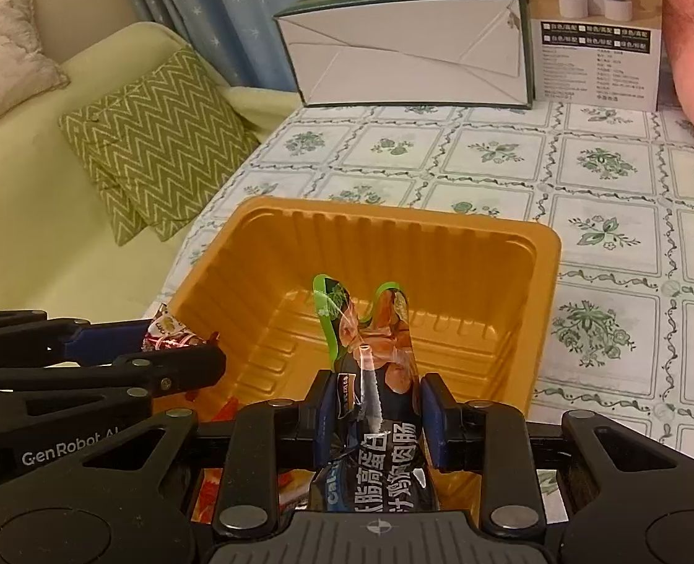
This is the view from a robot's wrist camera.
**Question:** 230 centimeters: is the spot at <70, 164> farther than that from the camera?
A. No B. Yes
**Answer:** A.

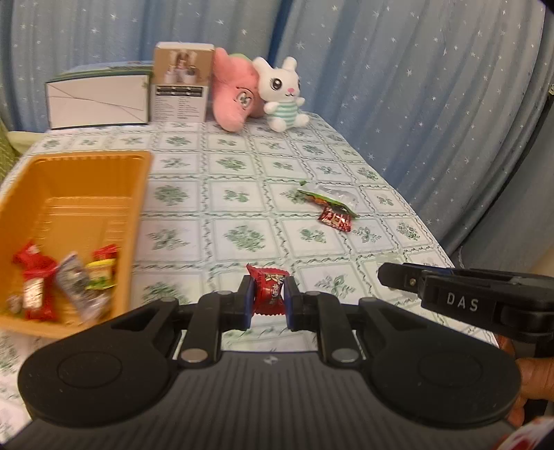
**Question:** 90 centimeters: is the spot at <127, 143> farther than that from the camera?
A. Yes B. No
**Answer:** B.

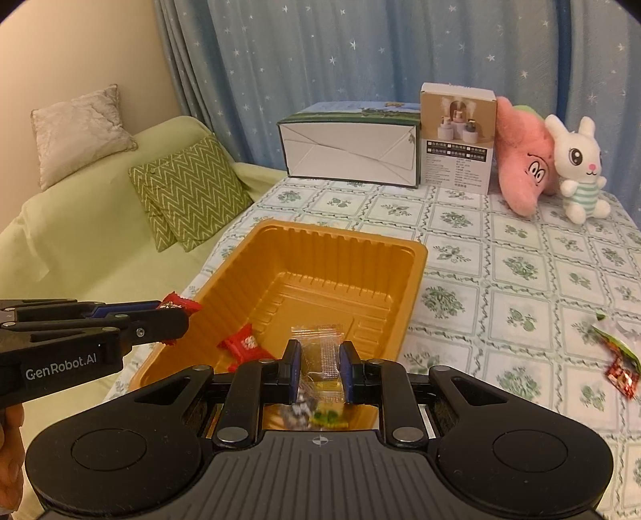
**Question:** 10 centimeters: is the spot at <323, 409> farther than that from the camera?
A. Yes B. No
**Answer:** A.

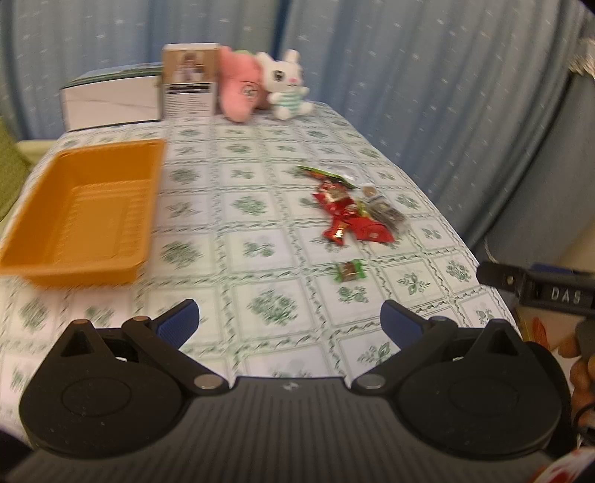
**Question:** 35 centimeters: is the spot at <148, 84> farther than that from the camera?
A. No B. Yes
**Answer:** B.

